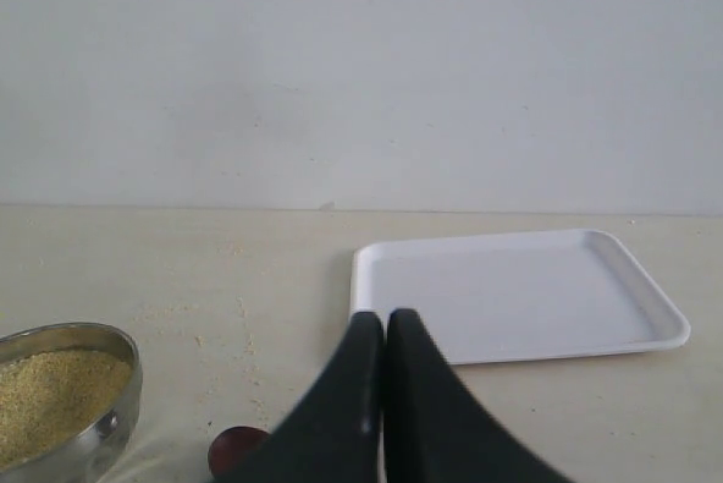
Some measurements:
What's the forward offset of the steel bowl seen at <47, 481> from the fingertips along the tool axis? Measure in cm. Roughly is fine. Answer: 15 centimetres.
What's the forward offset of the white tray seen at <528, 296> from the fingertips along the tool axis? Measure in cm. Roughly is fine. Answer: 37 centimetres.
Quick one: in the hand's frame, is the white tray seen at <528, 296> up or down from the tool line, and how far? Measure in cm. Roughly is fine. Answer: 20 centimetres down.
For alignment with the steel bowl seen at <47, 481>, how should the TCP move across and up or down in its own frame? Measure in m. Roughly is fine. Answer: 0.18 metres to the left, then 0.18 metres down.
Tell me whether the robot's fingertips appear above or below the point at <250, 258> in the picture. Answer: Below.
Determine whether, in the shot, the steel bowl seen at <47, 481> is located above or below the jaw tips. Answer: Below.
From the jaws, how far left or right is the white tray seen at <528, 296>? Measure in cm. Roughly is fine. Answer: 13 centimetres to the right.
